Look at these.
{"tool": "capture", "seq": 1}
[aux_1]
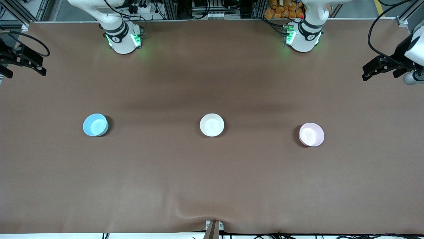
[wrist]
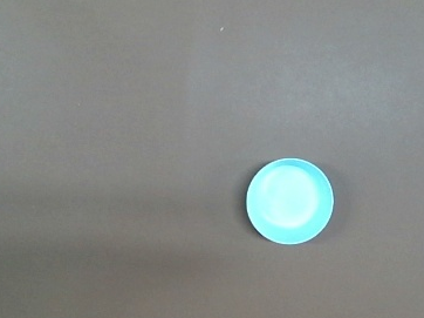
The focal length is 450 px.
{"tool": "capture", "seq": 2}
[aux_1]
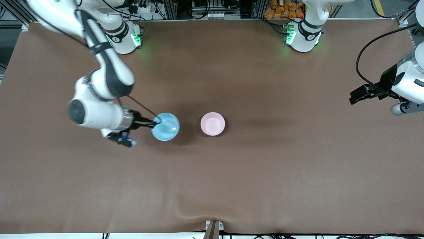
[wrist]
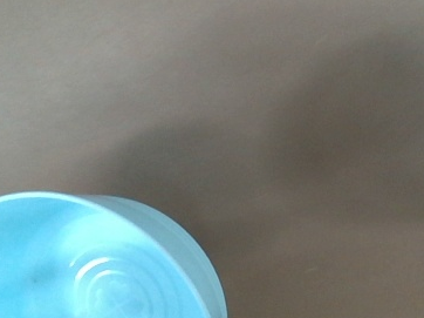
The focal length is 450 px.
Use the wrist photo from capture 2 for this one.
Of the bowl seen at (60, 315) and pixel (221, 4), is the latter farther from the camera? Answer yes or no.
yes

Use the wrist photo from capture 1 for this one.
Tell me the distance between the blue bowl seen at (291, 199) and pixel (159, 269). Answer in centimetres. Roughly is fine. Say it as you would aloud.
twenty-two centimetres

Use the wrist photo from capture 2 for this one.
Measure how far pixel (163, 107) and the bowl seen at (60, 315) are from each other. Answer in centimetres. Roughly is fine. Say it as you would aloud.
sixteen centimetres

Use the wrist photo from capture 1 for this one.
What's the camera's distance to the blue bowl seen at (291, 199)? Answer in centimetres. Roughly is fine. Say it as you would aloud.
sixty-five centimetres

